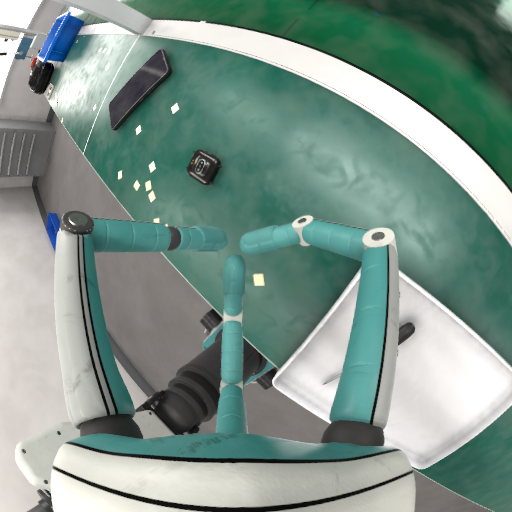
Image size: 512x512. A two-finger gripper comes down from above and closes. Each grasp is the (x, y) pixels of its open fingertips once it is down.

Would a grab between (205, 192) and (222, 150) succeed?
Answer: Yes

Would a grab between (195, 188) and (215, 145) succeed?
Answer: Yes

